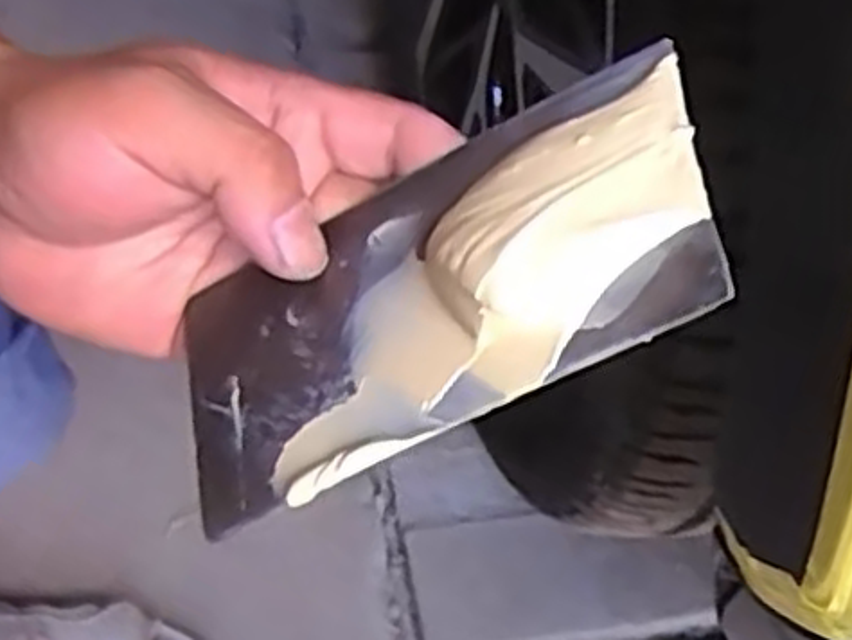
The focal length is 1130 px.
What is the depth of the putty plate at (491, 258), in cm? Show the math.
Edges: (194, 420), (701, 168)
Real span ≈ 12.7 cm
Span in pixels = √((701 - 194)² + (420 - 168)²) = 566 px
Distance from the camera = focal length · real span / span in pixels = 1130 · 12.7 / 566 = 25.4 cm
